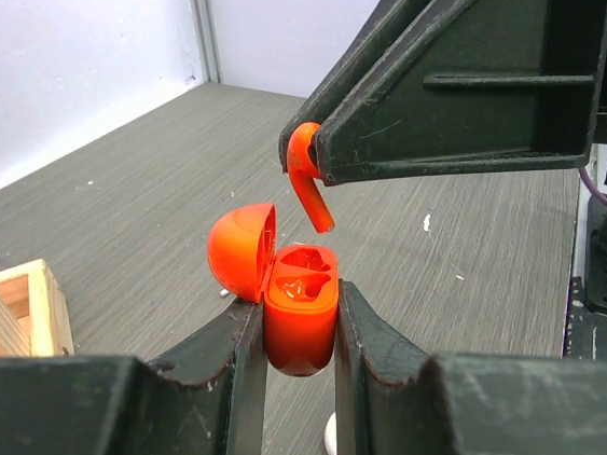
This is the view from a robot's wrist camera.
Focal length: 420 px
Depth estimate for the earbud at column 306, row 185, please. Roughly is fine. Approximately 12 cm
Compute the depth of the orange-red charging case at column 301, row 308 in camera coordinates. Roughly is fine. Approximately 11 cm
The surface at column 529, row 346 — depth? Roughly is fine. Approximately 35 cm
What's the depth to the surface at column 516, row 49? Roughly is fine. Approximately 11 cm
